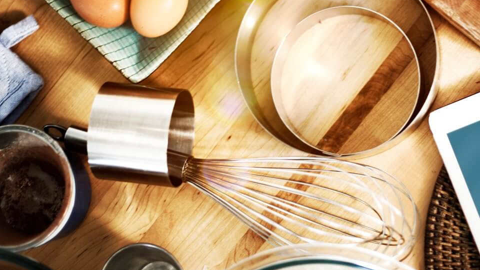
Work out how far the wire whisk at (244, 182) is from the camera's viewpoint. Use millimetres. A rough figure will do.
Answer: about 674 mm
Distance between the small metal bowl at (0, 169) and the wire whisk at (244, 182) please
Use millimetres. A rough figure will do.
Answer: about 199 mm
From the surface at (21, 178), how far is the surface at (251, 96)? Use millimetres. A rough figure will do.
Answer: about 201 mm
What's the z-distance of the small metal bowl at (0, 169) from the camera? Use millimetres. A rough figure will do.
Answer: about 651 mm
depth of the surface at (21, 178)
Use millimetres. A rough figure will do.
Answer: about 655 mm
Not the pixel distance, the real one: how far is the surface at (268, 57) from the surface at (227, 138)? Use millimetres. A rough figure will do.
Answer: about 77 mm
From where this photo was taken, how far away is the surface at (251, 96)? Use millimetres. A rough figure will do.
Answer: about 686 mm
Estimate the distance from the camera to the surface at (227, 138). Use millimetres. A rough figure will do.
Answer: about 685 mm
